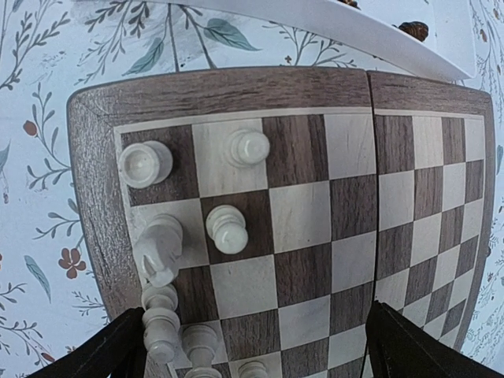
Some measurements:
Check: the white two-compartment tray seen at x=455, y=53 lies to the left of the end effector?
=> Nope
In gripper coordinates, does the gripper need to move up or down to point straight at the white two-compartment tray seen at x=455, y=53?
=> You'd move up.
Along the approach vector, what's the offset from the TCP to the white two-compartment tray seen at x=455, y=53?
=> About 10.8 cm along the axis.
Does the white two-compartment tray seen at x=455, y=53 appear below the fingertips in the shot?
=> Nope.
